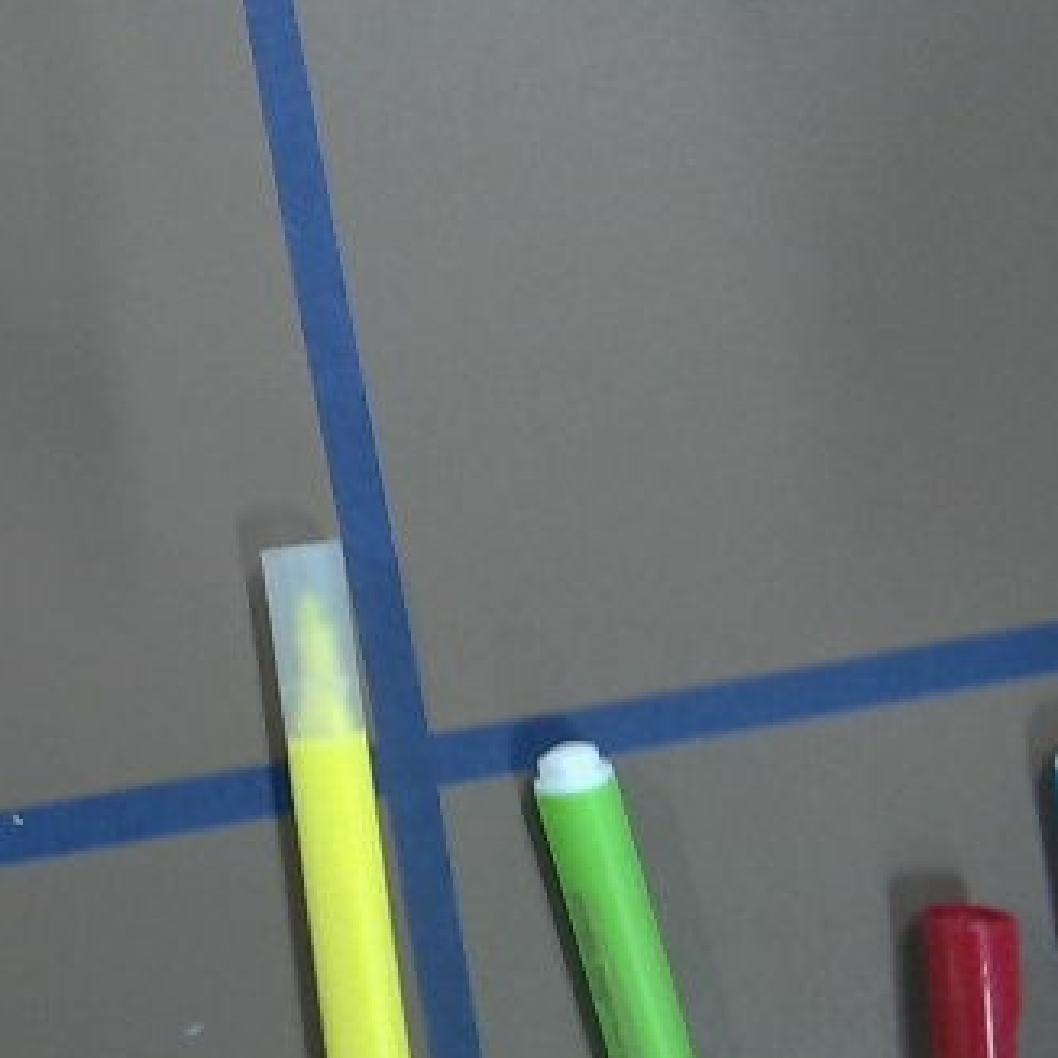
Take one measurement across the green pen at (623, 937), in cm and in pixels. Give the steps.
True size ≈ 1.4 cm
Edge pixels: (580, 950), (655, 929)
Size in the image = √((655 - 580)² + (950 - 929)²) = 78 px
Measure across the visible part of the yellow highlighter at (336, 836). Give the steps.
True size ≈ 1.5 cm
Edge pixels: (299, 842), (380, 831)
Size in the image = √((380 - 299)² + (842 - 831)²) = 82 px
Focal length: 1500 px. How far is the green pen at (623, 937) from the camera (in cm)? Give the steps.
Distance from the camera = focal length · true size / size in the image = 1500 · 1.4 / 78 = 26.9 cm
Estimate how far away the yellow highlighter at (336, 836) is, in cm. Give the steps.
Distance from the camera = focal length · true size / size in the image = 1500 · 1.5 / 82 = 27.4 cm
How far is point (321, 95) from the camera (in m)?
0.302
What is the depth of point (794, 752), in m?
0.297
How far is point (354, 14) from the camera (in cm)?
30.4
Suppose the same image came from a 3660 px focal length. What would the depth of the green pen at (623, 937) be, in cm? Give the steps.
Distance from the camera = focal length · true size / size in the image = 3660 · 1.4 / 78 = 65.7 cm
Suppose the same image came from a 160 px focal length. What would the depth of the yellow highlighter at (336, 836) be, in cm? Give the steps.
Distance from the camera = focal length · true size / size in the image = 160 · 1.5 / 82 = 2.9 cm
